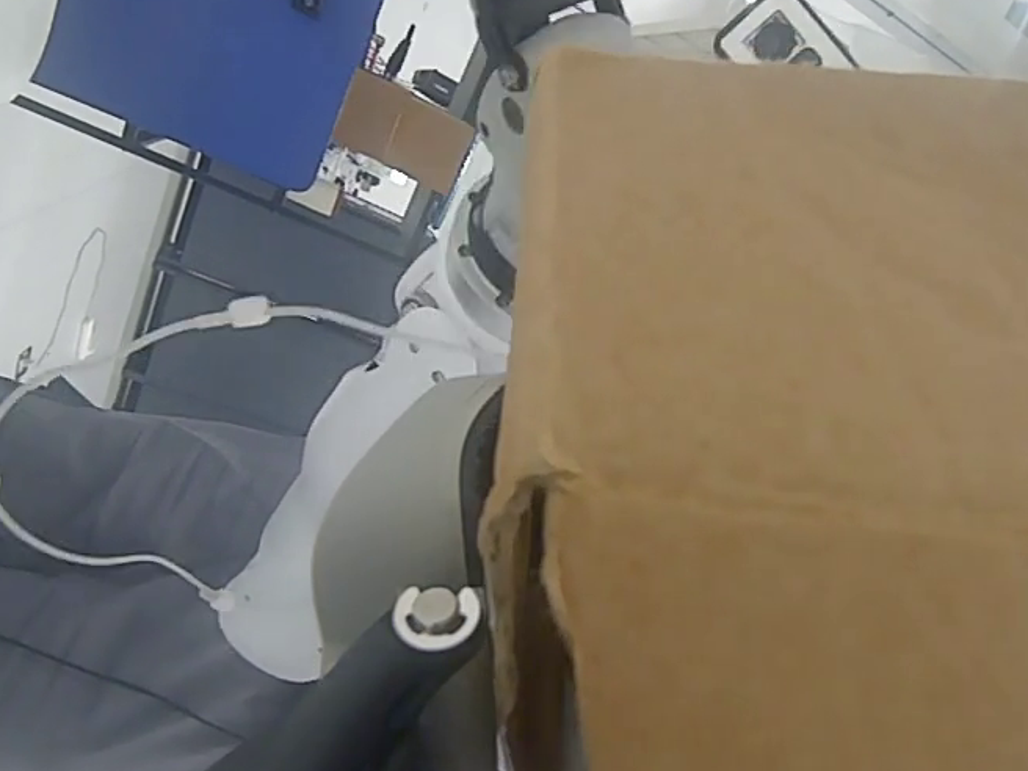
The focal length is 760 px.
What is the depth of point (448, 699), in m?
0.084
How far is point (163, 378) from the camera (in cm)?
418.9
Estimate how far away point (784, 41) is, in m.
0.273
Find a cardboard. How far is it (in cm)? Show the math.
Pixel: (383, 123)
Opposite edges: (387, 164), (420, 97)
Size in the image = sqrt((420 - 387)^2 + (164 - 97)^2) = 75 px
Physical size: about 8.3 cm
Distance from the camera = focal length * physical size / size in the image = 760 * 8.3 / 75 = 84.1 cm
